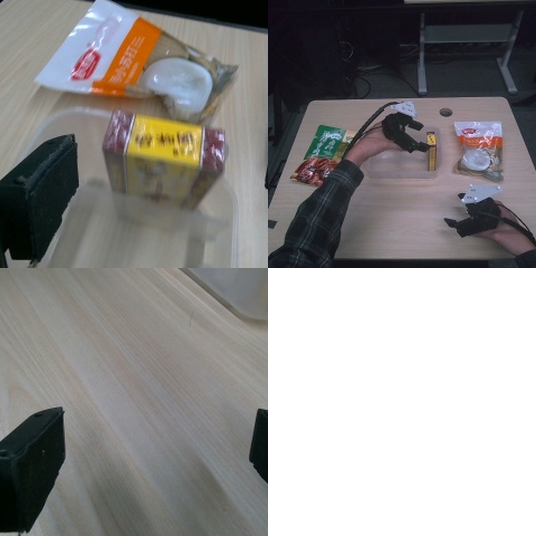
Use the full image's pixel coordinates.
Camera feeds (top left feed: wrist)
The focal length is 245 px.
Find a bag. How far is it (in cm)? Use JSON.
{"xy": [132, 49], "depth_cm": 30.1}
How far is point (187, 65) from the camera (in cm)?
29.9
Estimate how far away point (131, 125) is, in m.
0.125
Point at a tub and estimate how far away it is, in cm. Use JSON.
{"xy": [217, 234], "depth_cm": 19.2}
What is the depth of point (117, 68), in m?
0.289
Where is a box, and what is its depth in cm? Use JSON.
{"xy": [164, 159], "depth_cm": 11.7}
